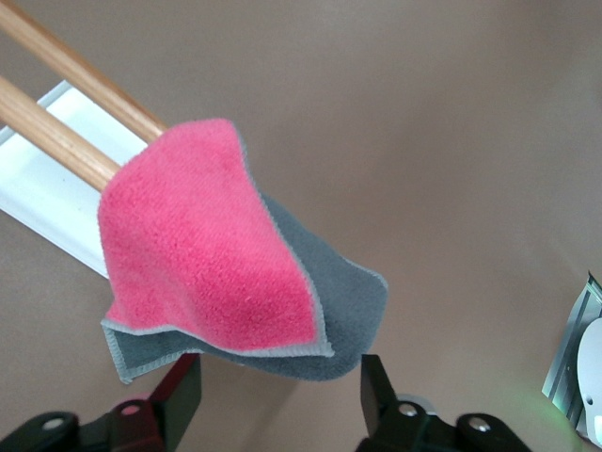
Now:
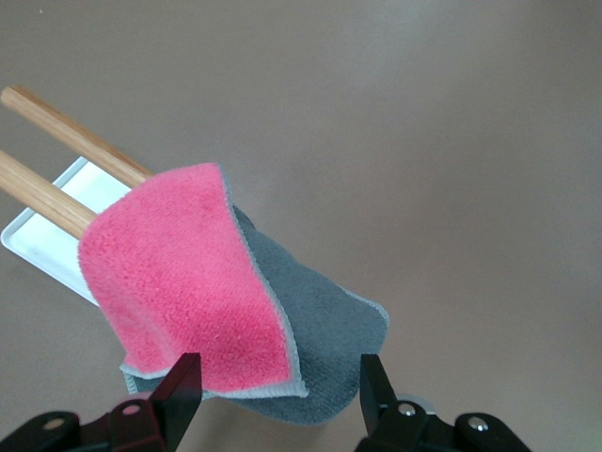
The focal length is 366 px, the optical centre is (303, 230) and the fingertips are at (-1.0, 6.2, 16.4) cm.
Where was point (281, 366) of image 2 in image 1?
[307, 329]
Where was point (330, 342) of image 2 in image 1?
[345, 307]
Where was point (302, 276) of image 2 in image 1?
[313, 243]
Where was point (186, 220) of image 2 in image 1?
[210, 179]
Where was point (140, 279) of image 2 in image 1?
[172, 237]
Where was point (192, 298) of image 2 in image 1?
[226, 260]
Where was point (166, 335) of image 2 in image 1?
[192, 295]
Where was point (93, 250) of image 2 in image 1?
[120, 203]
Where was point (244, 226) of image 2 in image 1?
[259, 189]
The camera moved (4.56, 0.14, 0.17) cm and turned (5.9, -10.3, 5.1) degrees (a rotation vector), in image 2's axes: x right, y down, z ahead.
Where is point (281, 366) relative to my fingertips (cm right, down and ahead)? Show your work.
In image 1: (307, 329)
Lens distortion: small
Corrected for the turn = (307, 329) rotated by (-5.9, 10.3, -5.1) degrees = (386, 370)
Disparity in x = 386 − 281 = 105 px
Pixels from centre = 386 − 303 = 83 px
Depth = (focal length × move right − pixels from centre × move ahead) / disparity = (366 × 4.56 − 83 × 0.17) / 105 = (1668.96 − 14.11) / 105 = 1654.85 / 105 = 15.8 cm
Right of the camera = (x − centre x) × depth / focal length = (281 − 303) × 15.8 / 366 = -0.9 cm
Down from the camera = (y − centre y) × depth / focal length = (366 − 230) × 15.8 / 366 = 5.9 cm
Offset = (right, down, depth) − fingertips = (-0.9, 5.9, 15.8) − (-1.0, 6.2, 16.4) = (0.1, -0.3, -0.6) cm
Between the fingers? yes
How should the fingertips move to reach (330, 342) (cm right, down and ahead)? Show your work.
In image 1: (345, 307)
Lens distortion: small
Corrected for the turn = (345, 307) rotated by (-5.9, 10.3, -5.1) degrees = (425, 344)
Disparity in x = 425 − 330 = 95 px
Pixels from centre = 425 − 303 = 122 px
Depth = (focal length × move right − pixels from centre × move ahead) / disparity = (366 × 4.56 − 122 × 0.17) / 95 = (1668.96 − 20.74) / 95 = 1648.22 / 95 = 17.3 cm
Right of the camera = (x − centre x) × depth / focal length = (330 − 303) × 17.3 / 366 = 1.3 cm
Down from the camera = (y − centre y) × depth / focal length = (342 − 230) × 17.3 / 366 = 5.3 cm
Offset = (right, down, depth) − fingertips = (1.3, 5.3, 17.3) − (-1.0, 6.2, 16.4) = (2.3, -0.9, 0.9) cm
Between the fingers? maybe
